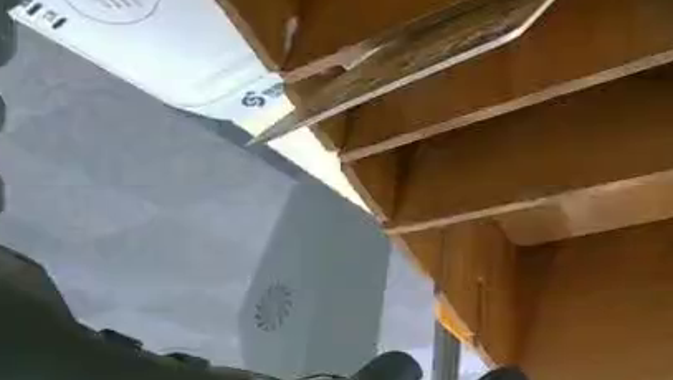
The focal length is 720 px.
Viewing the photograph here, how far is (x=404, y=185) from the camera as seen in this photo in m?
0.217

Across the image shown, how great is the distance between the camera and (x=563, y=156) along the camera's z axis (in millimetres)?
186

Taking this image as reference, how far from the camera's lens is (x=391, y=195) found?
214 millimetres

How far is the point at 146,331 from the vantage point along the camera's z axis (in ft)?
12.465

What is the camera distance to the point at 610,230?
24.9cm

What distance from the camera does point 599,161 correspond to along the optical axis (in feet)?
0.583

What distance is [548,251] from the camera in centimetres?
26.2

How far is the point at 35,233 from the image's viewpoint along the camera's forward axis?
2689mm

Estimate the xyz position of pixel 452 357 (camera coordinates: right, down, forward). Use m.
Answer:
(0.275, 0.397, 1.652)

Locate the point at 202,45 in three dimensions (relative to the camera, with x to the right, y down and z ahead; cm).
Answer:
(-4.6, -5.2, 28.0)

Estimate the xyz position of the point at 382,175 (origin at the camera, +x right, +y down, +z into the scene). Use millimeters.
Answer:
(14, -4, 212)

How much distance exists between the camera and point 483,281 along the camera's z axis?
0.246m
